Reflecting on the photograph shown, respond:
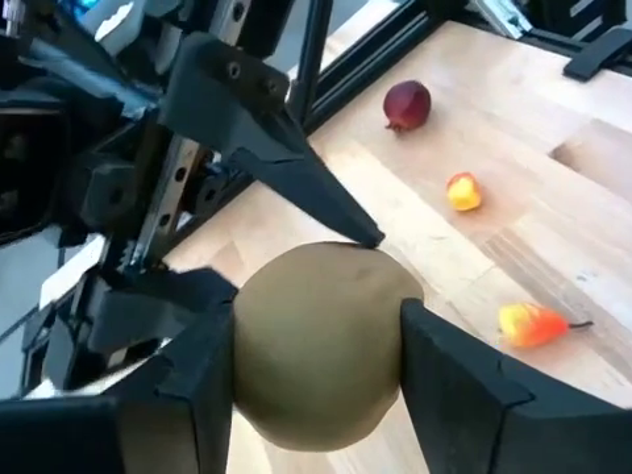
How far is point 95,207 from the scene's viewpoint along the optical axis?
142 millimetres

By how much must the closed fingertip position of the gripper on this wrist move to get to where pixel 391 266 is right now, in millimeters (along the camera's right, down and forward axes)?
(20, -12, 9)

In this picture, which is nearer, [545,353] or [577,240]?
[545,353]

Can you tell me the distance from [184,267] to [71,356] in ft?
1.280

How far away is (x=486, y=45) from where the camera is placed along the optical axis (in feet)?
1.599

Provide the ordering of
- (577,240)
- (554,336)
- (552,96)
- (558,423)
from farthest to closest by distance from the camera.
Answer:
(552,96) → (577,240) → (554,336) → (558,423)

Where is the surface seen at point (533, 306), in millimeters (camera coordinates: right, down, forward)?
(140, 45, 288)

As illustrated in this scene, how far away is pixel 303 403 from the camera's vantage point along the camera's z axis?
0.291 ft

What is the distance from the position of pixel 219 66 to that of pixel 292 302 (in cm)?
8.0

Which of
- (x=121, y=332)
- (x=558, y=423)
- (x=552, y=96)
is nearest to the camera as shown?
(x=558, y=423)

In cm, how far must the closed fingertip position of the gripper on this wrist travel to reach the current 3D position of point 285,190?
4.4

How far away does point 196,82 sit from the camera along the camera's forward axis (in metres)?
0.126

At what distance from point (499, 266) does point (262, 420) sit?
287 mm

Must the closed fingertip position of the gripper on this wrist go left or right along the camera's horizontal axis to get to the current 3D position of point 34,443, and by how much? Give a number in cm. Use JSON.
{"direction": "left", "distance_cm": 2.4}

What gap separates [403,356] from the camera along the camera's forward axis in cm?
9.8

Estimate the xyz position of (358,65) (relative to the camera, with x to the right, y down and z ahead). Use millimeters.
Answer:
(55, -228, 574)

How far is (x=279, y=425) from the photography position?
9.2 centimetres

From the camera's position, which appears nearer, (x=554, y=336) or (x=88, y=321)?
(x=88, y=321)

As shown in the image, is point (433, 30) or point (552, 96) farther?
point (433, 30)

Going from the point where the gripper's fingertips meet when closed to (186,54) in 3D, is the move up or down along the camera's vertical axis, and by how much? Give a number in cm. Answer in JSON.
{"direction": "up", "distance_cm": 7.4}

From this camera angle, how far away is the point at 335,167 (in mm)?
501

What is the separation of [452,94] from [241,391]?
451 mm

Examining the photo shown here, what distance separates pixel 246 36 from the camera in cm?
17.0

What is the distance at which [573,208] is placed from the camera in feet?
1.097

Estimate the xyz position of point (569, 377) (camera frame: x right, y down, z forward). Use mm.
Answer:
(155, 87, 275)

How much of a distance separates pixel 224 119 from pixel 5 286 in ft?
12.344

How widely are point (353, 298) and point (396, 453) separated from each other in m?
0.245
